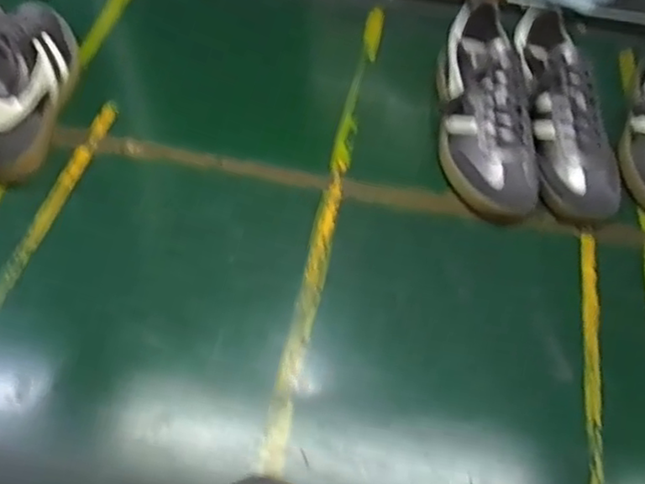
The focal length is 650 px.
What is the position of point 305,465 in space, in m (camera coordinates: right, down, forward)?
(-0.014, 0.185, 0.531)

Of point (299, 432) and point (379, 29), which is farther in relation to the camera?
point (379, 29)

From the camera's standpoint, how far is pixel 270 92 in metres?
0.880

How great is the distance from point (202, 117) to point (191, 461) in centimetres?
48.5

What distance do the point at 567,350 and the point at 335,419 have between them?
234mm

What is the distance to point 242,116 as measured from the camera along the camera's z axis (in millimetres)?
875

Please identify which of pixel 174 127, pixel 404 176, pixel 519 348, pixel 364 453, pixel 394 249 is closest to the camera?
pixel 364 453

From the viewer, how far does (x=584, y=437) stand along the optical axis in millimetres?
560

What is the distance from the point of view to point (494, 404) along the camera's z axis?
1.882 feet

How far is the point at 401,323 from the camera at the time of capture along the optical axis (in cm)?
63.0

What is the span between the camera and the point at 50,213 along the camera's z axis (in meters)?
0.678

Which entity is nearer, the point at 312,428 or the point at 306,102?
the point at 312,428

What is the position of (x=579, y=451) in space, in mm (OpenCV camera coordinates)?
(219, 179, 547)

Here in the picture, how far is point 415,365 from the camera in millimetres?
602

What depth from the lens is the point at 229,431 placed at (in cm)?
55.1

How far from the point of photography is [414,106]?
39.94 inches

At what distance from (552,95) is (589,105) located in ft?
0.137

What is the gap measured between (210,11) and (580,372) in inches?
25.26

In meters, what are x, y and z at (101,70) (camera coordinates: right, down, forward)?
(-0.286, -0.221, 0.851)

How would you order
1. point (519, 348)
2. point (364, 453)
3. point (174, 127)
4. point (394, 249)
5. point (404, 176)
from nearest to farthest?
point (364, 453), point (519, 348), point (394, 249), point (174, 127), point (404, 176)

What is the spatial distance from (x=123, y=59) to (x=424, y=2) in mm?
454

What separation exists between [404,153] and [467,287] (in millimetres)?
410
